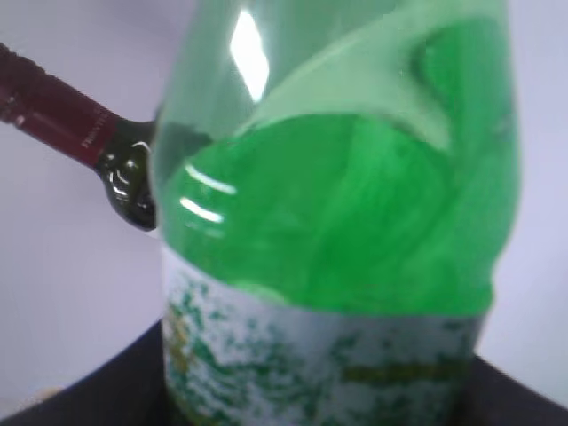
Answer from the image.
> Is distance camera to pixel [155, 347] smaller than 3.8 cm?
no
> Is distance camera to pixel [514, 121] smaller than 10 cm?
no
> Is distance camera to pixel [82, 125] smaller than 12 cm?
no
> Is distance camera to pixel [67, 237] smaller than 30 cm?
no
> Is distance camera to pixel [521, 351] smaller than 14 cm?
no
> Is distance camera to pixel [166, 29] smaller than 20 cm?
no
